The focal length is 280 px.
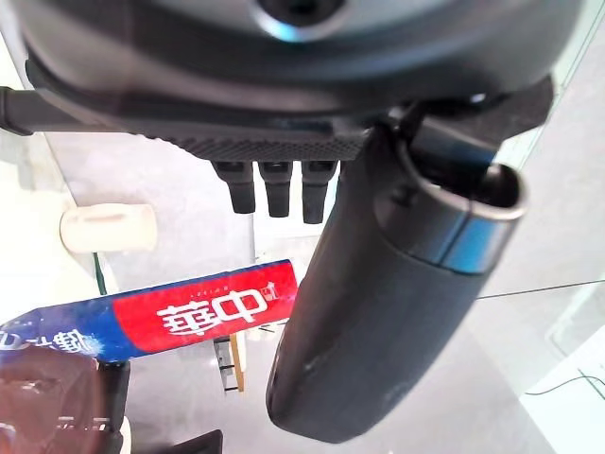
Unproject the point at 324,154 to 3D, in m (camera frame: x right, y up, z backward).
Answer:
(0.007, 0.029, -0.099)

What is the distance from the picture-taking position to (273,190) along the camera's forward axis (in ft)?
0.55

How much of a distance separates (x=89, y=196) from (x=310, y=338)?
23.92 inches

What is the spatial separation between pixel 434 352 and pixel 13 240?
1.820 ft

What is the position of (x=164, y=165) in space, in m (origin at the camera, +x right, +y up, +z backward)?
(-0.254, 0.131, -0.515)

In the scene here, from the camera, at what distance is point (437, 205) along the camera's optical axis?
0.04 metres

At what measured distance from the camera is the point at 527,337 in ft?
3.50

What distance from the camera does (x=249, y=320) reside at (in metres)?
0.14

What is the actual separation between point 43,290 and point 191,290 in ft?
1.50

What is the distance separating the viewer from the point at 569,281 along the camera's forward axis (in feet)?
3.18

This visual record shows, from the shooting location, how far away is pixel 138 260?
643 millimetres

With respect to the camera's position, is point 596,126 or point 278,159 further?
point 596,126

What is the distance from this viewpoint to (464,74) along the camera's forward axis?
0.04m

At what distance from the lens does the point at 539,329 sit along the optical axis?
3.464 feet

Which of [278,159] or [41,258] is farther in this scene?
[41,258]

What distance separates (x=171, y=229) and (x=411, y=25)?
0.64 m

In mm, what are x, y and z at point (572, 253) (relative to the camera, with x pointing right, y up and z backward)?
(828, -51, -874)

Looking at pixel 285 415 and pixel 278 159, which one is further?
pixel 278 159

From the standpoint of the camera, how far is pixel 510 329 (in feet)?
3.35

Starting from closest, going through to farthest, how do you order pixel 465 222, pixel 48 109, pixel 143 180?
1. pixel 465 222
2. pixel 48 109
3. pixel 143 180

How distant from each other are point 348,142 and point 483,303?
101.8 centimetres

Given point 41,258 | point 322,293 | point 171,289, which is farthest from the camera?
point 41,258

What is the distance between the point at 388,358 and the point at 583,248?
1161mm
